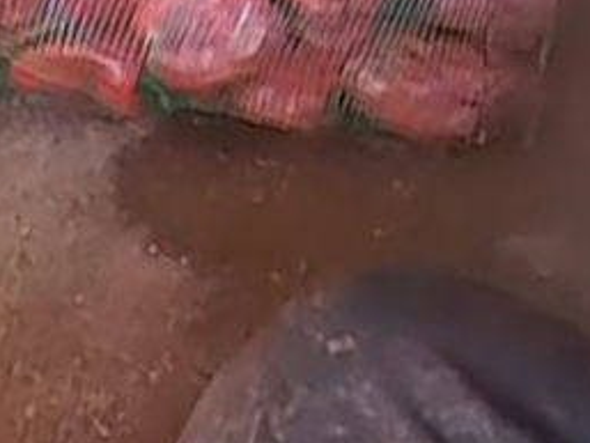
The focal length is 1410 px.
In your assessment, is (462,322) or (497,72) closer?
(462,322)

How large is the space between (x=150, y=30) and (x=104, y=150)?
0.381ft

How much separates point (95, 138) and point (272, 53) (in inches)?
7.10

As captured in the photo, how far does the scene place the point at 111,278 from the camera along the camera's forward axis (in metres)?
1.151

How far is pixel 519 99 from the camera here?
4.109 ft

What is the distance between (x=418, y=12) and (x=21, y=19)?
359mm

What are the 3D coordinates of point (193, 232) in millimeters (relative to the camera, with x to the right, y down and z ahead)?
(-93, 10, 1292)

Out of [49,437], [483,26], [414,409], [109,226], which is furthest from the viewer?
[483,26]

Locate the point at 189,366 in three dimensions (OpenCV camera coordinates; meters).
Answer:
(-0.082, 0.111, 1.096)

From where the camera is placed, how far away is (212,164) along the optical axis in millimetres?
1289

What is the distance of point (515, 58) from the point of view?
1246 millimetres

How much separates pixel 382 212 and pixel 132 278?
0.860 feet

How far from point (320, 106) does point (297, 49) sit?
0.191ft

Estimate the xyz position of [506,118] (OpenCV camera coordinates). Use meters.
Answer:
(0.189, -0.092, 1.258)

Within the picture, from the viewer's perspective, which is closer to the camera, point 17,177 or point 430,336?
point 430,336

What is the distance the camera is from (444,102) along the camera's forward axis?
49.31 inches

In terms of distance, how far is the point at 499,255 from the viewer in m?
1.262

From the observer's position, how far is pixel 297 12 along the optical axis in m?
1.244

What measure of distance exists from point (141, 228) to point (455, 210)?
0.290 m

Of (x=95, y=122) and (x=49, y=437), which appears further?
(x=95, y=122)

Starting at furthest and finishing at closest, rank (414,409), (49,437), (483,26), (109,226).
1. (483,26)
2. (109,226)
3. (49,437)
4. (414,409)

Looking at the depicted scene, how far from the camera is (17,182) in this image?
125.2cm

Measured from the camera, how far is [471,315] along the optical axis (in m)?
0.448
